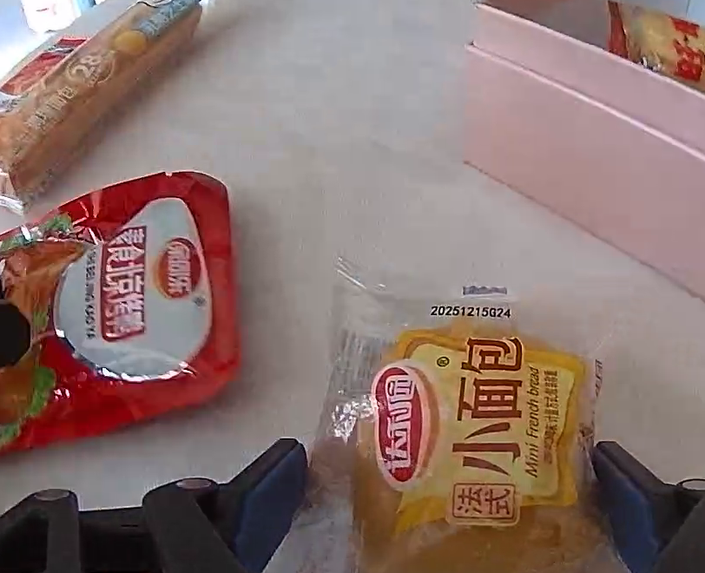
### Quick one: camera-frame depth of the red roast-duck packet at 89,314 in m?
0.181 meters

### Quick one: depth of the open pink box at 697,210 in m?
0.171 meters

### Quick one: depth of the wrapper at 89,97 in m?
0.268 meters

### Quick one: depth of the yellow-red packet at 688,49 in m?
0.214 meters

